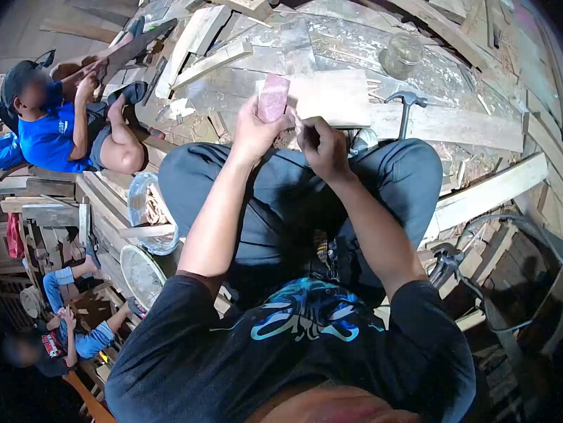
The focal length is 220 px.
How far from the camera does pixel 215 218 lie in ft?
1.08

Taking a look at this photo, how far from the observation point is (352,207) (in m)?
0.36

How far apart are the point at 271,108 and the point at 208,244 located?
0.24m

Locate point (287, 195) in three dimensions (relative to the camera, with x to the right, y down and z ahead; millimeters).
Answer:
(13, -37, 486)

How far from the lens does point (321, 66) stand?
1.852 ft

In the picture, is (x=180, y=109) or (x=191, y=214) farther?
(x=180, y=109)

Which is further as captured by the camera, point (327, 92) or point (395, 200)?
point (327, 92)

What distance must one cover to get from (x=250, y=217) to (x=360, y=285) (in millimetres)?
270

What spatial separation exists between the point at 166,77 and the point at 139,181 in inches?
20.27

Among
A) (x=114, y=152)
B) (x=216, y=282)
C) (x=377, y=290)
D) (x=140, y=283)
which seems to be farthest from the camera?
(x=140, y=283)

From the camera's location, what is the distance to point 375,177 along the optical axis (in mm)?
396

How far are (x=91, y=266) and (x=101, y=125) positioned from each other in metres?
1.19

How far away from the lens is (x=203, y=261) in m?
0.33

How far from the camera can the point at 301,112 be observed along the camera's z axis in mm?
459

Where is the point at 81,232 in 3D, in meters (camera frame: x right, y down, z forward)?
(-1.767, 0.199, 1.286)

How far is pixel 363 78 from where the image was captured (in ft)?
1.33

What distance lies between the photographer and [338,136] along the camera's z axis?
317 millimetres

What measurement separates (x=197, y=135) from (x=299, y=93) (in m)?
0.49

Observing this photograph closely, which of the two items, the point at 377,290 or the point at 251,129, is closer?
the point at 251,129

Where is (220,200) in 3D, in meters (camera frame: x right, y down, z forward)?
(-0.095, -0.017, 0.328)

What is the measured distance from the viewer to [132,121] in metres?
0.91

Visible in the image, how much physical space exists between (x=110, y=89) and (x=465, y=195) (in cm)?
197.0

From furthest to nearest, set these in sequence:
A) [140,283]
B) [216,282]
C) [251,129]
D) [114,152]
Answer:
[140,283] → [114,152] → [216,282] → [251,129]
